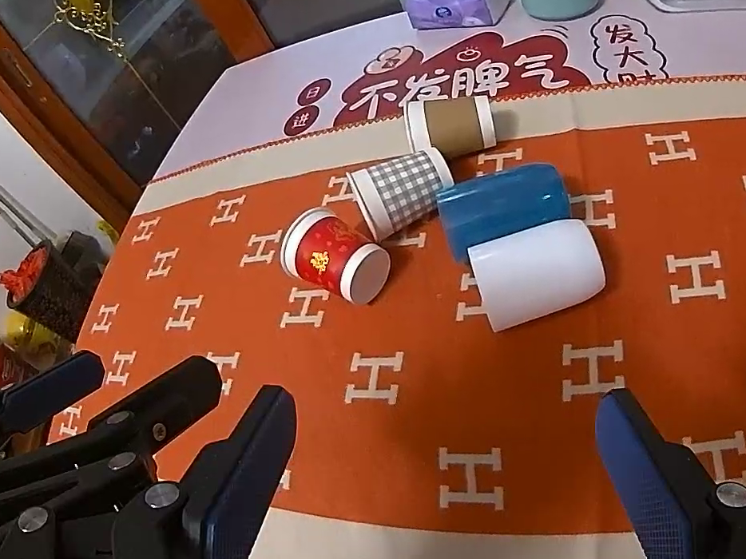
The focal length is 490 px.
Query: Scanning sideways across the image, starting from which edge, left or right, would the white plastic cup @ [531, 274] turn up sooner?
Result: right
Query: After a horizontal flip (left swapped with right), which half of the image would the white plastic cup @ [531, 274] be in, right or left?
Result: left
